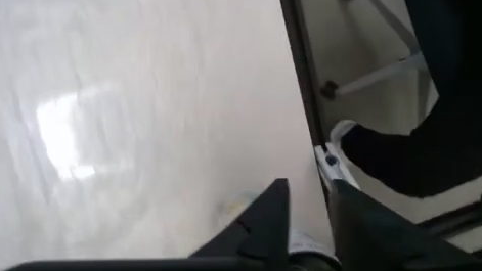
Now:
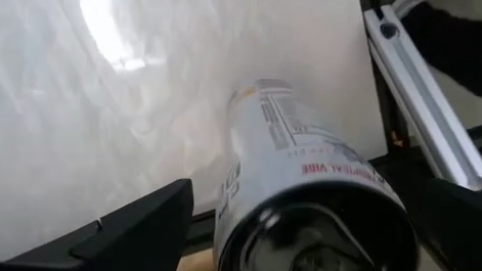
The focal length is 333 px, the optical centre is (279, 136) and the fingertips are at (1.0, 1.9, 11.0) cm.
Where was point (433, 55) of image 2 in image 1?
[366, 166]
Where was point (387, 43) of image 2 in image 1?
[331, 169]
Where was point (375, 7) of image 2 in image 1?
[321, 143]
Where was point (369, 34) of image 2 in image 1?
[319, 162]
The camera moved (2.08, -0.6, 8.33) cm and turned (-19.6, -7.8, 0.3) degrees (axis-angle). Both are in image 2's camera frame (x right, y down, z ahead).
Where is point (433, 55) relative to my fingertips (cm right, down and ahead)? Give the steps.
Same point in image 1: (366, 166)
Lens distortion: too large to triangulate
Depth ≈ 25.9 cm
Right of the camera = (x − centre x) × depth / focal length = (433 − 279) × 25.9 / 333 = 12.0 cm
Down from the camera = (y − centre y) × depth / focal length = (55 − 136) × 25.9 / 333 = -6.3 cm
Offset = (right, down, depth) − fingertips = (12.0, -6.3, 25.9) − (1.0, 1.9, 11.0) = (11.0, -8.2, 14.9) cm
If I closed now, would that point be between the fingertips? no
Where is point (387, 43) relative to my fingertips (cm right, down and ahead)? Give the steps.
Same point in image 1: (331, 169)
Lens distortion: small
With the camera's turn undone = (331, 169) rotated by (19.6, 7.8, -0.3) degrees = (381, 52)
Disparity in y = 52 − 43 = 9 px, too small to triangulate
Depth ≈ 22.5 cm
Right of the camera = (x − centre x) × depth / focal length = (387 − 279) × 22.5 / 333 = 7.3 cm
Down from the camera = (y − centre y) × depth / focal length = (43 − 136) × 22.5 / 333 = -6.3 cm
Offset = (right, down, depth) − fingertips = (7.3, -6.3, 22.5) − (1.0, 1.9, 11.0) = (6.3, -8.2, 11.5) cm
If I closed now, would that point be between the fingertips? no
